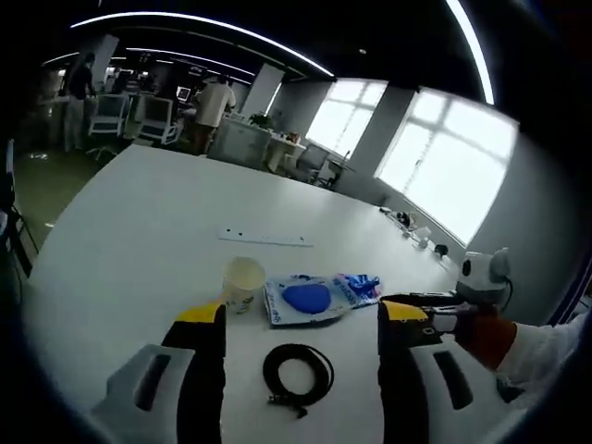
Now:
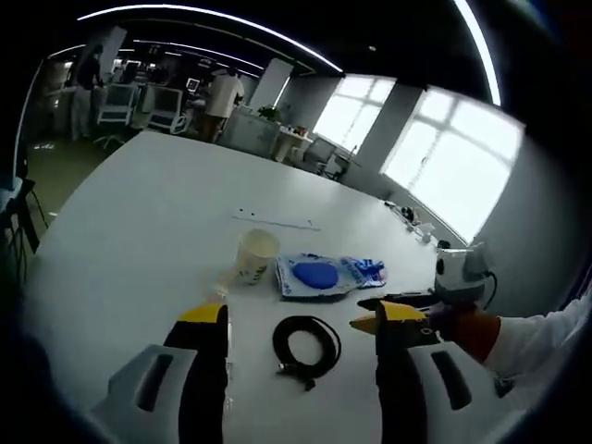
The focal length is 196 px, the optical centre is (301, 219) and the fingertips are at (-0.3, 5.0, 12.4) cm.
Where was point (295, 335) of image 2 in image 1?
[286, 365]
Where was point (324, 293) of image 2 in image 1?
[315, 319]
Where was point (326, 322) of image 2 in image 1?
[317, 349]
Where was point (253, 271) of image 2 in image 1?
[240, 302]
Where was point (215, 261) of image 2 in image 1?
[201, 289]
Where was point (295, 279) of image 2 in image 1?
[285, 305]
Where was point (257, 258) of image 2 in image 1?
[242, 291]
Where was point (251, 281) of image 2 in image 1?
[238, 310]
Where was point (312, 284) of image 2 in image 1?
[303, 309]
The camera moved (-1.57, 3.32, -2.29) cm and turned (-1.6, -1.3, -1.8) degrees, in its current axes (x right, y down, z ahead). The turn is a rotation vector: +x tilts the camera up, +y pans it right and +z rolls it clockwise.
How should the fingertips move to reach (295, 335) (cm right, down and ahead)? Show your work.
In image 1: (286, 365)
Lens distortion: too large to triangulate
Estimated depth ≈ 27.2 cm
Right of the camera ≈ -1.0 cm
Down from the camera ≈ 18.5 cm
From the fingertips = (right, down, depth) - fingertips = (-1.0, 18.5, 27.2) - (-0.3, 5.0, 12.4) = (-0.7, 13.5, 14.8) cm
Between the fingers? no
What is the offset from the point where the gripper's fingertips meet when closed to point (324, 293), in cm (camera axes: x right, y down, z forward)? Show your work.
In image 1: (315, 319)
Lens distortion: too large to triangulate
Estimated depth ≈ 36.1 cm
Right of the camera ≈ 4.4 cm
Down from the camera ≈ 14.4 cm
From the fingertips = (right, down, depth) - fingertips = (4.4, 14.4, 36.1) - (-0.3, 5.0, 12.4) = (4.7, 9.4, 23.7) cm
Between the fingers? no
